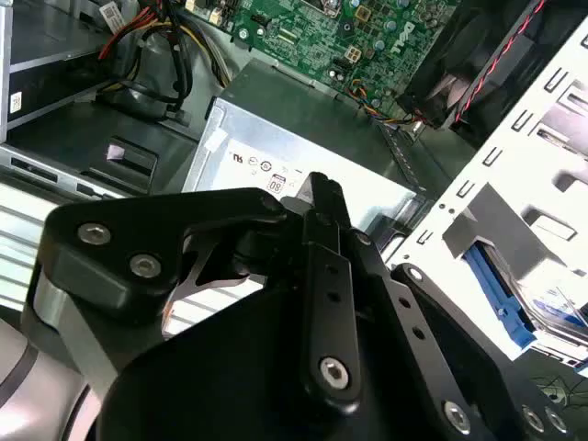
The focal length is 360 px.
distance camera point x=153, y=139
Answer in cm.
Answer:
About 33.3 centimetres from the camera.
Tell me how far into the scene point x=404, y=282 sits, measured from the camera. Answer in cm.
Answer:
I'd say 11.2 centimetres.
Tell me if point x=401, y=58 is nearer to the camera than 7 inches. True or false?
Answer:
false
